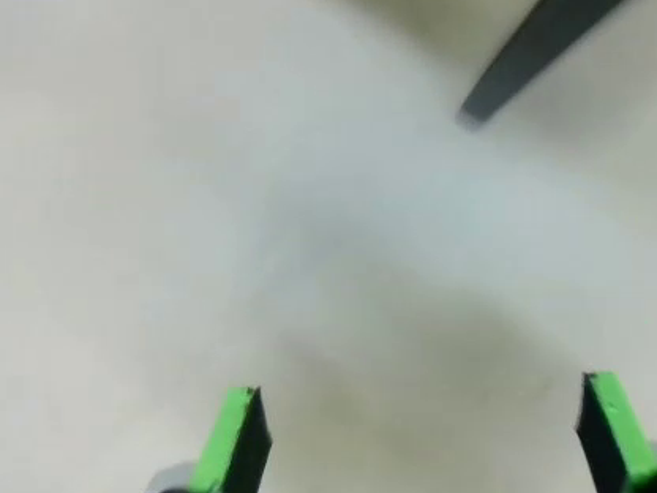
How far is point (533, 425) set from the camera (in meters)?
0.235

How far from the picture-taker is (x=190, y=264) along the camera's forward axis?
24.1cm

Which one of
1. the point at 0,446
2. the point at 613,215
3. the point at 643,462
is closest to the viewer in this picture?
the point at 643,462

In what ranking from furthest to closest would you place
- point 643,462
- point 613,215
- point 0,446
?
point 0,446 > point 613,215 > point 643,462

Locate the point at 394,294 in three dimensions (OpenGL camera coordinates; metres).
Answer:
(0.027, -0.020, -0.237)

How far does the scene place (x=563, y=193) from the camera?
23.1 cm

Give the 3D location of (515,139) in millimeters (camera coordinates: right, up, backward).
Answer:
(80, 46, -232)

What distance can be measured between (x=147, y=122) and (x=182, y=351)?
3.99 inches

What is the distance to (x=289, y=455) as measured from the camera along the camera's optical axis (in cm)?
24.2

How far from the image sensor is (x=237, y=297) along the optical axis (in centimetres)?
24.0

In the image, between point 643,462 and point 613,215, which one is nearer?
point 643,462

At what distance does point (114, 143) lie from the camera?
0.792 feet

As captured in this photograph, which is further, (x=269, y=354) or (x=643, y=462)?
(x=269, y=354)

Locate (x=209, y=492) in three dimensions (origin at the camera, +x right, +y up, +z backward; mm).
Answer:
(-22, -44, -96)

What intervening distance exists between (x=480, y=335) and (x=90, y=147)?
7.57 inches

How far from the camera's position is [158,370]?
0.800 ft

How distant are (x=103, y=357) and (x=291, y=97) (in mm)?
144

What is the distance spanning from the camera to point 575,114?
0.755ft

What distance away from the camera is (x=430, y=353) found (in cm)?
23.6

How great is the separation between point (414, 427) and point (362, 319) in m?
0.053

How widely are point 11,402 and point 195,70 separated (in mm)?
185

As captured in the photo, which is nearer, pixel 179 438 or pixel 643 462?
pixel 643 462

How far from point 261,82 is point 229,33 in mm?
28
